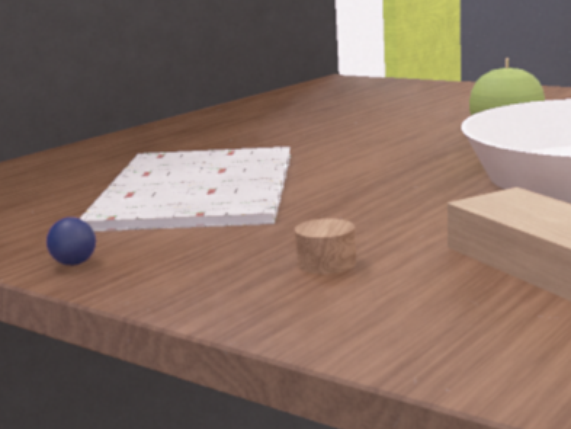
**Question:** Any idea how far the point at (395, 355) is from the ball @ (71, 242) (cm)? A rough figure will do. Answer in a sentence.
**Answer:** The vector from the point at (395, 355) to the ball @ (71, 242) has a length of 26 centimeters.

**Question:** Determine whether the book @ (193, 191) is positioned farther from the camera than the cylinder @ (326, 246). Yes or no?
**Answer:** yes

**Question:** What is the depth separation between the point at (474, 329) and the ball @ (71, 242), the farther of the two (cm)? A rough figure will do. Answer in a sentence.
**Answer:** Subtracting the depth of the point at (474, 329) from that of the ball @ (71, 242) gives 13 centimeters.

**Question:** Compare the depth of the point at (395, 355) and the point at (323, 265); which is closer to the camera? Answer in a sentence.
**Answer:** When the point at (395, 355) and the point at (323, 265) are compared by distance to the camera, the closer is the point at (395, 355).

